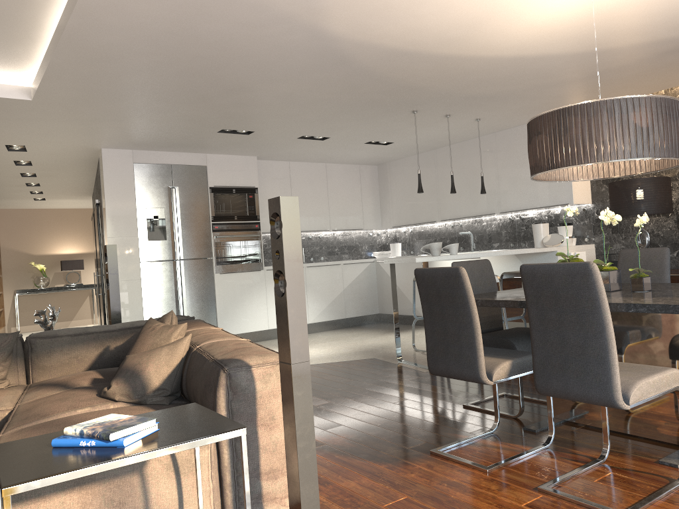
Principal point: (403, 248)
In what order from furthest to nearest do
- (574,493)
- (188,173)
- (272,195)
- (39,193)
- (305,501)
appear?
(39,193), (272,195), (188,173), (574,493), (305,501)

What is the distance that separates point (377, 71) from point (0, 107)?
3.17 m

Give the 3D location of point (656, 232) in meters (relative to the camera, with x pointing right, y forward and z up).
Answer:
(2.68, 6.17, 0.17)

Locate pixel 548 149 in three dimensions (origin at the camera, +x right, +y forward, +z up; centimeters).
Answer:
(74, 299, 51)

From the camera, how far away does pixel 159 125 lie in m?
5.86

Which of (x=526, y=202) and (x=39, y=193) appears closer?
(x=526, y=202)

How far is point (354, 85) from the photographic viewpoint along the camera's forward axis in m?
4.97

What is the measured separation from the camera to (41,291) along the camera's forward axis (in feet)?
38.0

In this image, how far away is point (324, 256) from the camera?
913 cm

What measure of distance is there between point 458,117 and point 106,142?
391 centimetres

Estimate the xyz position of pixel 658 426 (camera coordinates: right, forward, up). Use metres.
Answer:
(1.28, 2.93, -0.89)

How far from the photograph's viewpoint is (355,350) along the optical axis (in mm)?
6492

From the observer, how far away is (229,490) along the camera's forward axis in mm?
2256

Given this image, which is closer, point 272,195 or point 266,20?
point 266,20

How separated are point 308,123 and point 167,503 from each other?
4.67 meters

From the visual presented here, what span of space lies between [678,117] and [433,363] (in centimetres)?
174

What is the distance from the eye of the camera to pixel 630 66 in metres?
4.97

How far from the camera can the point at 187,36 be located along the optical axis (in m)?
3.67

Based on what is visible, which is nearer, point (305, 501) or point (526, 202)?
point (305, 501)

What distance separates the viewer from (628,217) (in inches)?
253

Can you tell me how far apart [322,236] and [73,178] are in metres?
3.75

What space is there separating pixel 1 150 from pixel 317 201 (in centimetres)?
391

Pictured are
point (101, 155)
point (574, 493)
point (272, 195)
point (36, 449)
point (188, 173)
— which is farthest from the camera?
point (272, 195)
